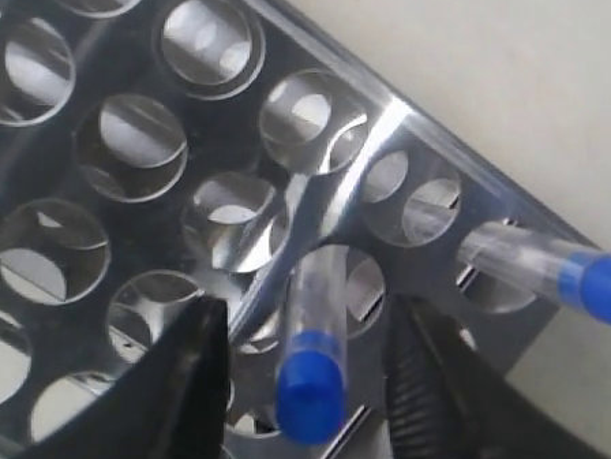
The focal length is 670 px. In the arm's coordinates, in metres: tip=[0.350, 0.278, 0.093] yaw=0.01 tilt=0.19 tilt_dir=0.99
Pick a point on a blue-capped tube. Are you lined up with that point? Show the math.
Blue-capped tube: at (314, 377)
Where the gripper would land: (311, 342)
Gap right in the picture ~ -0.001 m
Gap up in the picture ~ 0.000 m
Picture right, in the arm's axes = (cos(yaw), sin(yaw)) = (cos(0.01), sin(0.01)) = (1.000, 0.010)
Picture up, in the arm's axes = (-sin(yaw), cos(yaw)) = (-0.010, 1.000)
Move = gap right * picture right + gap up * picture up = -0.001 * (1.000, 0.010) + 0.000 * (-0.010, 1.000) = (-0.001, 0.000) m
Target = tip + move = (0.350, 0.278) + (-0.001, 0.000) = (0.349, 0.278) m
Distance to move = sqrt((-0.001)**2 + 0.000**2) = 0.001 m
Lined up (within 0.02 m)? 0.001 < 0.02, so yes
